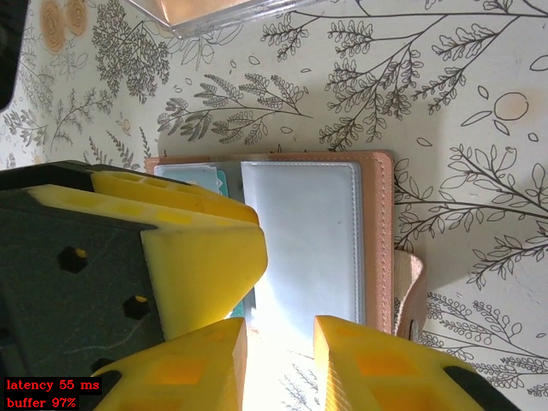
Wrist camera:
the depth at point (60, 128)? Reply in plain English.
Looks like 11.5 inches.
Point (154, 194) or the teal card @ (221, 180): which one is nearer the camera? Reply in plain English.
Point (154, 194) is closer.
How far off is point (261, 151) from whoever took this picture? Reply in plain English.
About 6.6 inches.
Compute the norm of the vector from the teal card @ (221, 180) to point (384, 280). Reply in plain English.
Straight line: 3.6 inches.
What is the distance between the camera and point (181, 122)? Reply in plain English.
Roughly 7.8 inches.
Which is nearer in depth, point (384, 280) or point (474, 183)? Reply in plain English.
Point (474, 183) is in front.
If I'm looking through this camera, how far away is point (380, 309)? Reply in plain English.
About 5.5 inches from the camera.
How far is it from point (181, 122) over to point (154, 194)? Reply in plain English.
Just about 3.5 inches.
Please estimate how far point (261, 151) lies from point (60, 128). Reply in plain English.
The distance is about 8.9 inches.
